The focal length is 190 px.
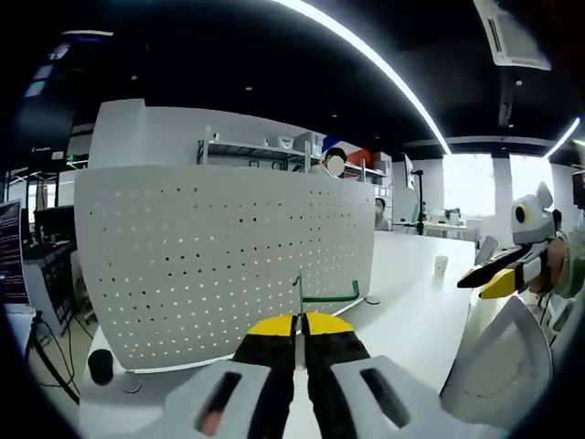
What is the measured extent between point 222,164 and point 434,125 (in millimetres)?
3831

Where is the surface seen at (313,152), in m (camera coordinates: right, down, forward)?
(0.268, -1.113, 2.882)

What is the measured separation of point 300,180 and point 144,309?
372 millimetres

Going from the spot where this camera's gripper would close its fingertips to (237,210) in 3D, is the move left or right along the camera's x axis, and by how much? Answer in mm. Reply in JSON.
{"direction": "left", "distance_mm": 93}

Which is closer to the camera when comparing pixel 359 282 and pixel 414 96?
pixel 359 282

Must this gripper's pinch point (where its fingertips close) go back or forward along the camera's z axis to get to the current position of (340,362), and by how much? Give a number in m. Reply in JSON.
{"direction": "back", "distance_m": 0.070}

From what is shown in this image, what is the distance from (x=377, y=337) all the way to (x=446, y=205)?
5739 millimetres

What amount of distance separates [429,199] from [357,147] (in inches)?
103.97

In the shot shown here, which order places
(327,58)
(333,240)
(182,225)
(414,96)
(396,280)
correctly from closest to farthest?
(182,225), (333,240), (396,280), (327,58), (414,96)

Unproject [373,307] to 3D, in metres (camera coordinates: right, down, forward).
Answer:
(0.235, 0.255, 0.514)

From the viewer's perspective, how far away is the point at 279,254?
0.363 meters

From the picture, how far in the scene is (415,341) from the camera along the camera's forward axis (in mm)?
325

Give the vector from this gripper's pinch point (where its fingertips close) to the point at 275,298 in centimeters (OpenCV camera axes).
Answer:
(-3.8, 9.9, 24.2)

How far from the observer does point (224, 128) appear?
2.581m

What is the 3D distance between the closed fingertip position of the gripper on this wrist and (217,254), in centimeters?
20.8

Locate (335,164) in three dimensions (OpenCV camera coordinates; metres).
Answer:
(0.422, -0.626, 1.951)

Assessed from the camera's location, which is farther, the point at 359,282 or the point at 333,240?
the point at 359,282

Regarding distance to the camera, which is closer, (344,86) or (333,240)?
(333,240)

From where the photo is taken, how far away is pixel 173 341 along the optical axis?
243mm

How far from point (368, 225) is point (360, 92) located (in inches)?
118.15

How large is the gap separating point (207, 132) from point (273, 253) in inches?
83.22

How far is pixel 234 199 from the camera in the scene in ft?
0.990

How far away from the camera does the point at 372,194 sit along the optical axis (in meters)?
0.545

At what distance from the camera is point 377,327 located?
412 millimetres

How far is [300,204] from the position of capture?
383 mm

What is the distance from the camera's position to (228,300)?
12.04 inches

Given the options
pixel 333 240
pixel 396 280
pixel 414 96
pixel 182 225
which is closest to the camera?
pixel 182 225
